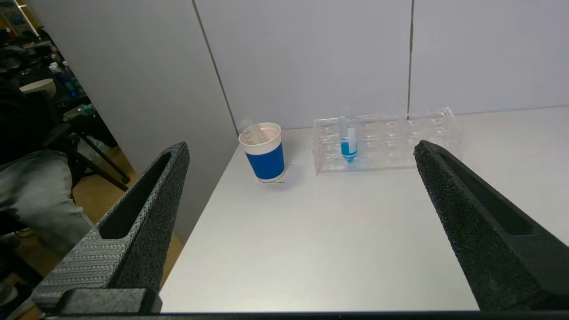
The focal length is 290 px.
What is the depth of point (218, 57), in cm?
64.7
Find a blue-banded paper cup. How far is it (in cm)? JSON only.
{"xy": [263, 154], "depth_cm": 50.6}
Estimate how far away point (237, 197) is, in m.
0.537
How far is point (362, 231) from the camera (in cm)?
41.3
